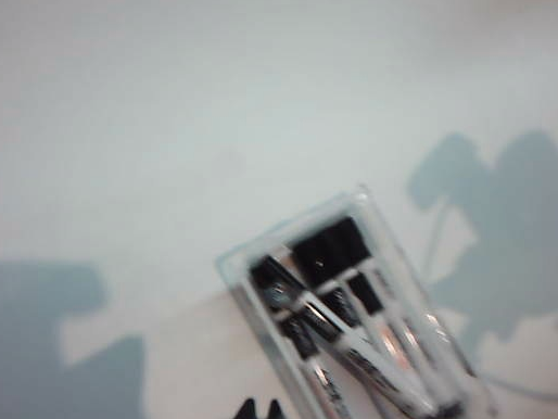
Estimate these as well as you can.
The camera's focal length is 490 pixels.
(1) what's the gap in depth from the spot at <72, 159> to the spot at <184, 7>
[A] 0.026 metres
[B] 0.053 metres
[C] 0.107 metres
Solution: [B] 0.053 metres
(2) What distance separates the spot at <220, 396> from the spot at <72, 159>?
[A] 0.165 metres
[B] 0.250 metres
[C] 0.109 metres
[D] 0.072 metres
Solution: [A] 0.165 metres
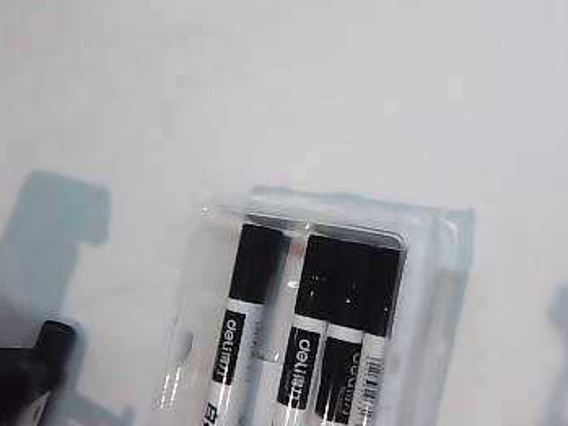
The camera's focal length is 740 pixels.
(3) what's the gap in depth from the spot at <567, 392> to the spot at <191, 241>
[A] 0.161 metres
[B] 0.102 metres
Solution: [B] 0.102 metres
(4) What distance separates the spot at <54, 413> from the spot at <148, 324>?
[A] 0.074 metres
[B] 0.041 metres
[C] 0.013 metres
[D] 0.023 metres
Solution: [A] 0.074 metres
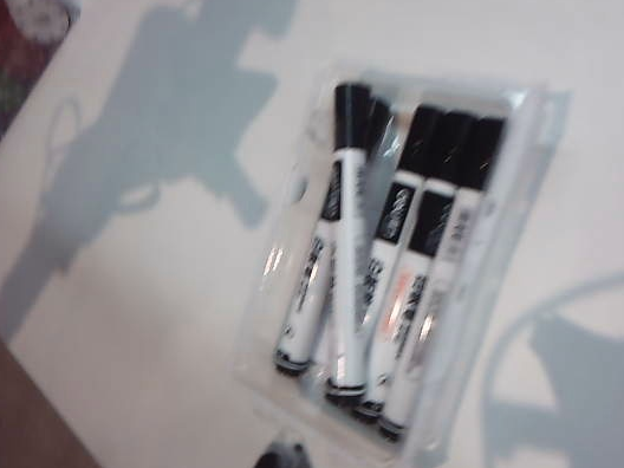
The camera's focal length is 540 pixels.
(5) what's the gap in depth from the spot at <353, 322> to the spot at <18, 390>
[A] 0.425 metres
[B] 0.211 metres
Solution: [B] 0.211 metres
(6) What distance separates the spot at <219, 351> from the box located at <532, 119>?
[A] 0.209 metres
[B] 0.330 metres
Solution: [A] 0.209 metres
